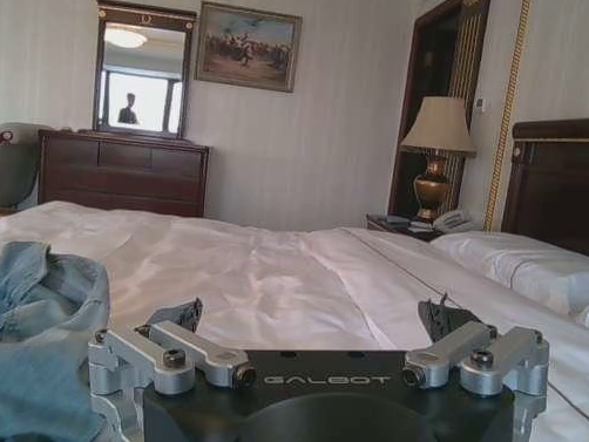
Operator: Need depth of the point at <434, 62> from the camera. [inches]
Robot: 146.6 inches
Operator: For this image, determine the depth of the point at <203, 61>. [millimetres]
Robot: 3611 millimetres
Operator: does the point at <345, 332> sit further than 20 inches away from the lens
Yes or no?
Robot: yes
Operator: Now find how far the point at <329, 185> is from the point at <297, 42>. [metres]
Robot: 1.213 metres
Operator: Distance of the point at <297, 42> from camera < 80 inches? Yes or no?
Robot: no
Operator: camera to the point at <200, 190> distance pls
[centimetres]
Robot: 332.4 centimetres
